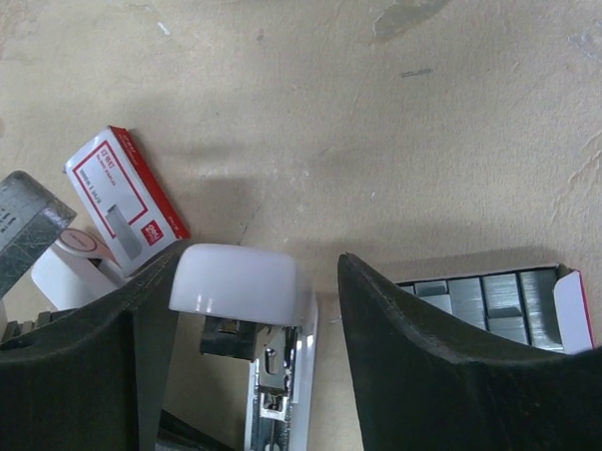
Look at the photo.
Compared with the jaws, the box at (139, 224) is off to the left.
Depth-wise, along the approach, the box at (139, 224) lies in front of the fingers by 5cm.
